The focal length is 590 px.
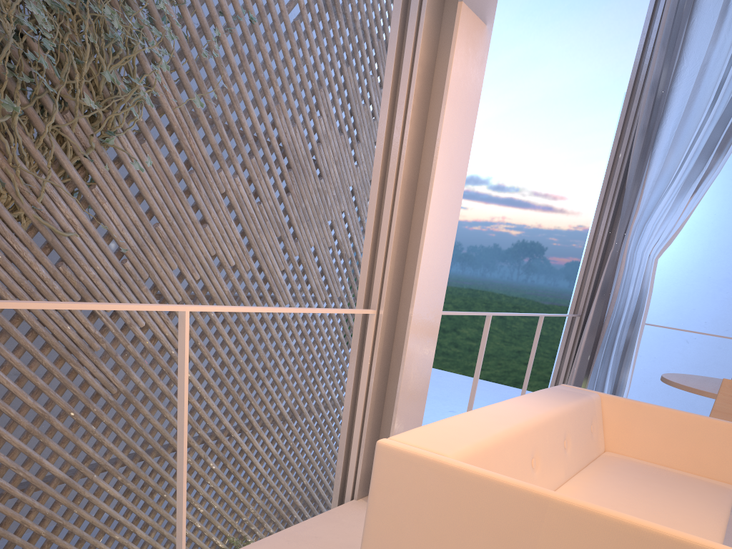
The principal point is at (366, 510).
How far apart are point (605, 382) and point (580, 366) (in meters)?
0.21

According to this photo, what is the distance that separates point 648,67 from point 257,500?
298cm

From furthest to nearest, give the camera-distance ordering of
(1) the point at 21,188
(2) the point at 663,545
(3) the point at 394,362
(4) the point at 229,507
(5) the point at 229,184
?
(4) the point at 229,507
(5) the point at 229,184
(1) the point at 21,188
(3) the point at 394,362
(2) the point at 663,545

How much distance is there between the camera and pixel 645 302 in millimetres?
2712

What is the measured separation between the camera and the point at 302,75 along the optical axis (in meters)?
3.08

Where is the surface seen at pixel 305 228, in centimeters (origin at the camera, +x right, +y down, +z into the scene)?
(-36, -167, 349)

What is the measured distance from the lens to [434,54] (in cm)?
123

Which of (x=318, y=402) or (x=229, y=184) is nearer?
(x=229, y=184)

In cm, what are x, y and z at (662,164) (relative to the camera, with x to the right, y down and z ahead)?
(130, -152, 258)

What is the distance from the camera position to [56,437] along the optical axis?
3.92 meters

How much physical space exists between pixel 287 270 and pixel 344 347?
3.10 feet

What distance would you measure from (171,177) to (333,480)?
263 centimetres

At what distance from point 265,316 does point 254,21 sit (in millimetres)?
1321

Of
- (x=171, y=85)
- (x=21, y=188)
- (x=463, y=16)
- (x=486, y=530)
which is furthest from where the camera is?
(x=171, y=85)

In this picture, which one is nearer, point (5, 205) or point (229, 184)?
point (5, 205)

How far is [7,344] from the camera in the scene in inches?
137

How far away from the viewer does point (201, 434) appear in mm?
3209

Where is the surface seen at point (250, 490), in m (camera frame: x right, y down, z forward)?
(-0.74, -0.13, 3.78)

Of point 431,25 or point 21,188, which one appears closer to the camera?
point 431,25

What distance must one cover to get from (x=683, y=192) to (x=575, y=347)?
2.47 ft

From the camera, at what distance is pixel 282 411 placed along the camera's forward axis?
385cm

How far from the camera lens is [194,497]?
11.2ft

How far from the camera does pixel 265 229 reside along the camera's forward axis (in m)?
3.17
